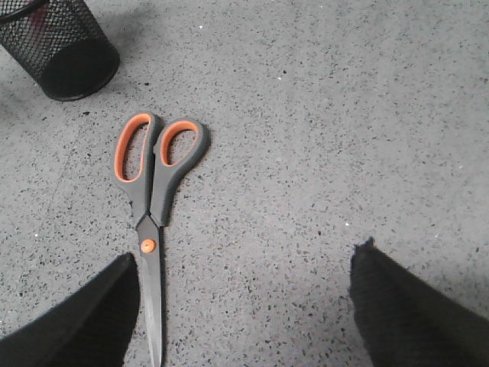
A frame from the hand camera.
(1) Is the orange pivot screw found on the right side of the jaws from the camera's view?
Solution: no
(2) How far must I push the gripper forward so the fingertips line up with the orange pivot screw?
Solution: about 5.2 inches
